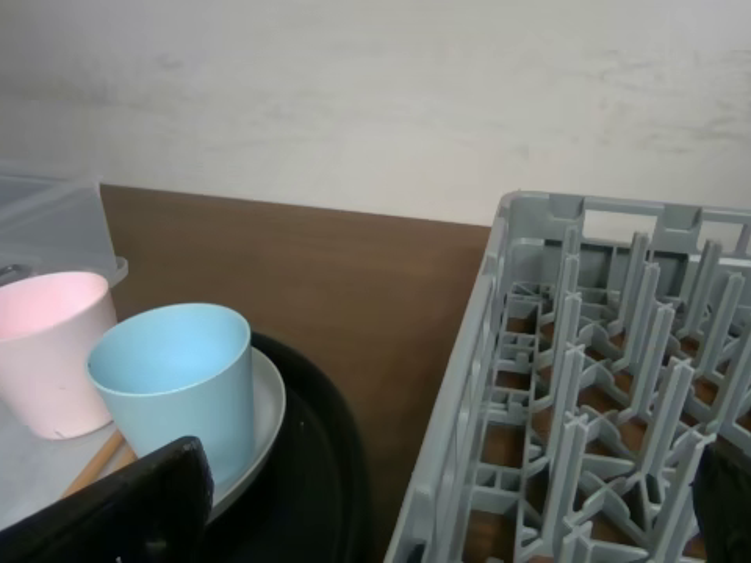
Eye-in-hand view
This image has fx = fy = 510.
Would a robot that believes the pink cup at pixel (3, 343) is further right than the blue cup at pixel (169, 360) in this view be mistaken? yes
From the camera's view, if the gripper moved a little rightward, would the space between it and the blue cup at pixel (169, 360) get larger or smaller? larger
